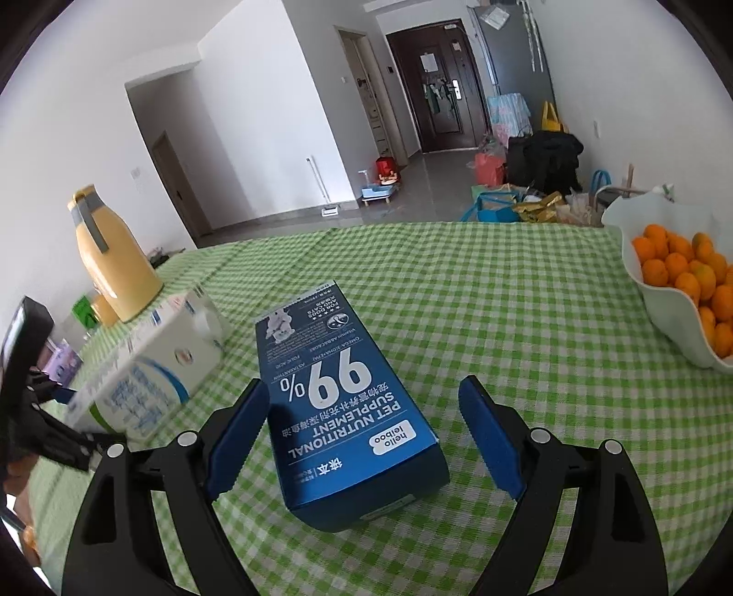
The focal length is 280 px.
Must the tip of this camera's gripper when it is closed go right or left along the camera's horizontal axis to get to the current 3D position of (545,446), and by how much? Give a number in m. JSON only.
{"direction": "right", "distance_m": 0.051}

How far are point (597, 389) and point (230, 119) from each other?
11.955 feet

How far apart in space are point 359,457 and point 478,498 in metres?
0.077

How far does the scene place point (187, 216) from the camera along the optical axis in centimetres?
361.6

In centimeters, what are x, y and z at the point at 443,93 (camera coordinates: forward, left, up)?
(323.8, -118.0, 311.8)

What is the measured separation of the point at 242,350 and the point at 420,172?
3414 millimetres

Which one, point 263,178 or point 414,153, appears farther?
point 414,153

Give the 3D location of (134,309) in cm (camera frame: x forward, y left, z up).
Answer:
(46.4, 50.0, -1.4)

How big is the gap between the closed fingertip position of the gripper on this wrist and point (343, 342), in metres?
0.021

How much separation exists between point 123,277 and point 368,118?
10.363 ft

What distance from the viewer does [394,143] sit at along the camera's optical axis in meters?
3.379

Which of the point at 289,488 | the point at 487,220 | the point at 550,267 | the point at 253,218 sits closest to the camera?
the point at 289,488

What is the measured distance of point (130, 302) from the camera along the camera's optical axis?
0.456 meters

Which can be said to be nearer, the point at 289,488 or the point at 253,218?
the point at 289,488

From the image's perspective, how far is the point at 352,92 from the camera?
2.436 m

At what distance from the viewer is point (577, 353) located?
0.480ft

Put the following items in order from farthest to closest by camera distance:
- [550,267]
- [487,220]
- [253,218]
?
1. [253,218]
2. [487,220]
3. [550,267]

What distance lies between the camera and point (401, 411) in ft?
0.310

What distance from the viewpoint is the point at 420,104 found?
3500mm

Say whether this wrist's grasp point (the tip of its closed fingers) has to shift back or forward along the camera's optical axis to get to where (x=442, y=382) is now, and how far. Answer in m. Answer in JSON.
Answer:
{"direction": "forward", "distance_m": 0.041}

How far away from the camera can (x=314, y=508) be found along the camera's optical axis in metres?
0.078

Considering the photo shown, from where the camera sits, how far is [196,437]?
0.067 m

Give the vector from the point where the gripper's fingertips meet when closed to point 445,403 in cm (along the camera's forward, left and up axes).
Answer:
(2.9, -4.8, -2.4)

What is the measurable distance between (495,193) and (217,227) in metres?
4.023

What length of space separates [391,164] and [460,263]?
286.3cm

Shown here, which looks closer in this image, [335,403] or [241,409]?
[241,409]

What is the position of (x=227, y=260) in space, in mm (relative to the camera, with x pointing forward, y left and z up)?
(480, 256, 79)
